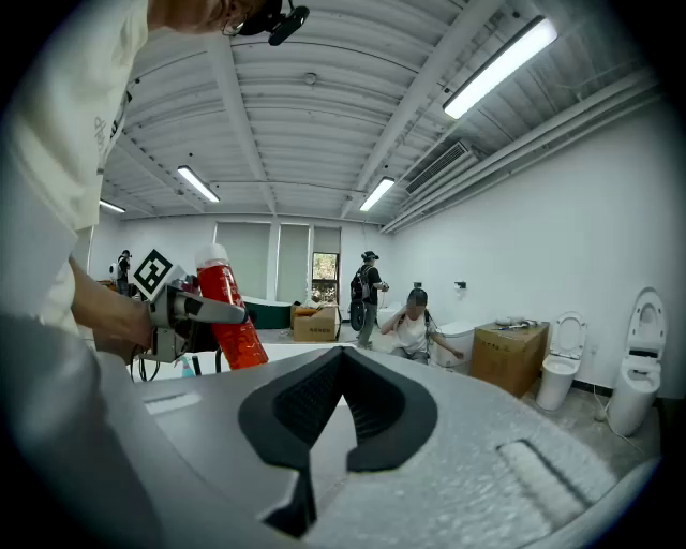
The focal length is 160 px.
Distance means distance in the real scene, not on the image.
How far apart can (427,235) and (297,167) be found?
2616 mm

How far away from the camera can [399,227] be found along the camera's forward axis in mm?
3873

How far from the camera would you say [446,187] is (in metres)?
1.88

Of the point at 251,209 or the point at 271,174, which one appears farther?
the point at 251,209

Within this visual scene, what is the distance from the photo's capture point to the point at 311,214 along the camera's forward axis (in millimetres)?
3604

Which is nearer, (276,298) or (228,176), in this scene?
(228,176)

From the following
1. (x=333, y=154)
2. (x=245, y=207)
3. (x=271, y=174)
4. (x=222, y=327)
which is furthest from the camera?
(x=245, y=207)

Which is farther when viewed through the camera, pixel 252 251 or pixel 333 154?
pixel 252 251

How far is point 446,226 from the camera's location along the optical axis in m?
2.49

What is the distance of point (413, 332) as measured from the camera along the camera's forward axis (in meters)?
1.43

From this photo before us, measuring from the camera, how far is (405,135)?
145.8 cm

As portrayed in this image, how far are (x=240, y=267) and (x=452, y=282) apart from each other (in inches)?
172.27

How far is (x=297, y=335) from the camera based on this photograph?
2579 mm

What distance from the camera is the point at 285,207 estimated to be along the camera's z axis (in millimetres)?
3488

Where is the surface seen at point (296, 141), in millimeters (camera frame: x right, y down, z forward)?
(-585, -1619, 1637)

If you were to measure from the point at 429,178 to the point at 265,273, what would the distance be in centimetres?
371.1

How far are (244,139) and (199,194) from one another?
2.38 m

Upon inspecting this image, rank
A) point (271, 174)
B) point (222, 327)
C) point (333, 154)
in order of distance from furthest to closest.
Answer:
point (271, 174)
point (333, 154)
point (222, 327)

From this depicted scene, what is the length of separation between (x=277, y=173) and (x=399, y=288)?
3536mm

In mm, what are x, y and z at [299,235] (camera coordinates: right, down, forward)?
(-1089, -921, 3858)

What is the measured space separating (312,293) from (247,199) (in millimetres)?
2628

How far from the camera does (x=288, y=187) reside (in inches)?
106.64

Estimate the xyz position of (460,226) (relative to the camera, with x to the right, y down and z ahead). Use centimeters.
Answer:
(182.9, -72.8, 220.1)
